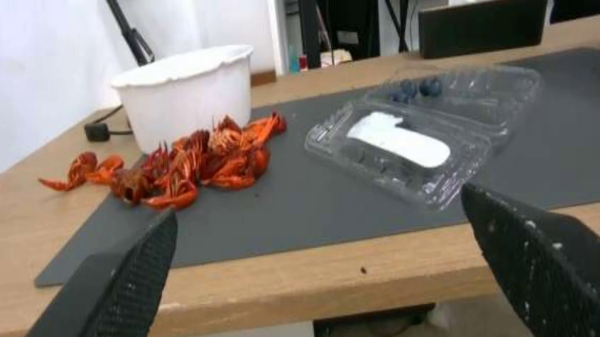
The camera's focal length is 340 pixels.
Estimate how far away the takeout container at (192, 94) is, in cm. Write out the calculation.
Physical size: about 19.4 cm
Opposite edges: (128, 114), (249, 78)
Apparent size = sqrt((249 - 128)^2 + (114 - 78)^2) = 126 px
Distance from the camera = focal length * physical size / apparent size = 340 * 19.4 / 126 = 52.3 cm
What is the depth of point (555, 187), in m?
0.310
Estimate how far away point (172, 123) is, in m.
0.499
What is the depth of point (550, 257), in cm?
7.8
